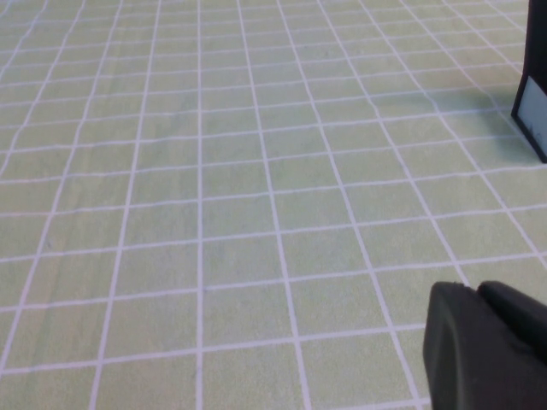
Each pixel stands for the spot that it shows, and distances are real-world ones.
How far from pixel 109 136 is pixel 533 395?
0.396 meters

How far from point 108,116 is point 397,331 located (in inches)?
12.17

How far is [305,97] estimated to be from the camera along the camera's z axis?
458 millimetres

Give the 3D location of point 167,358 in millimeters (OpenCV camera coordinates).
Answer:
(-51, 73, 259)

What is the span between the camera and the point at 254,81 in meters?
0.487

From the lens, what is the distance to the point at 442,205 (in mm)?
339

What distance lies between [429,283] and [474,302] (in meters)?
0.190

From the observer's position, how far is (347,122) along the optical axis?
1.388 feet

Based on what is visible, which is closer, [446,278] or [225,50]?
[446,278]

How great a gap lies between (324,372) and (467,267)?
0.109m

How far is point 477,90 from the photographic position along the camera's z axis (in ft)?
1.488

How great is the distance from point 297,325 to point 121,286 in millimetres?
104

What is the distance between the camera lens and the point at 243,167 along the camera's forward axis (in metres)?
0.381

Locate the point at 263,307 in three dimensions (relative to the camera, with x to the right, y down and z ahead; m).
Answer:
(-0.004, 0.052, 0.280)

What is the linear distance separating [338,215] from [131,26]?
0.403 metres

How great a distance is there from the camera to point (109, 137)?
420mm

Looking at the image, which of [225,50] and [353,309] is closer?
[353,309]

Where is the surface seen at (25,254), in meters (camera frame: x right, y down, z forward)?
(-0.151, 0.027, 0.320)

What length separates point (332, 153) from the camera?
15.38 inches

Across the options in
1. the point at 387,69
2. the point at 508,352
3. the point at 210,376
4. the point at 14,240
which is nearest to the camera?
the point at 508,352

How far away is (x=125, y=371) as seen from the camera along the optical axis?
10.01 inches

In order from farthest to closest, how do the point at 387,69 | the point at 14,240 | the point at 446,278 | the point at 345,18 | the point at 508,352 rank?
the point at 345,18
the point at 387,69
the point at 14,240
the point at 446,278
the point at 508,352

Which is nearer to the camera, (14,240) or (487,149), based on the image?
(14,240)
